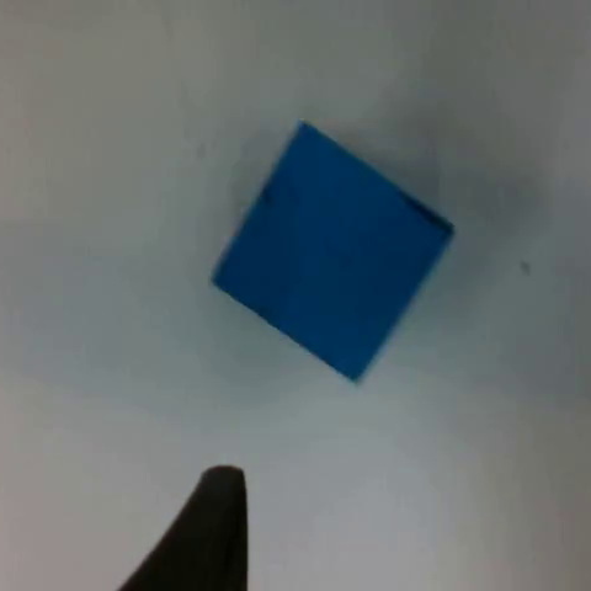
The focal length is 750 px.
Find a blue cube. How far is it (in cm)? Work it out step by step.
Position in the image: (331, 251)
Edge pixels: (277, 328), (382, 175)
Size in the image = √((382 - 277)² + (328 - 175)²) = 186 px
Actual size ≈ 5.3 cm
Distance from the camera = focal length · actual size / size in the image = 750 · 5.3 / 186 = 21.4 cm
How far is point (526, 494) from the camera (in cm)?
25.2
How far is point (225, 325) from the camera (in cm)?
26.1
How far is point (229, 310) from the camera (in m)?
0.260
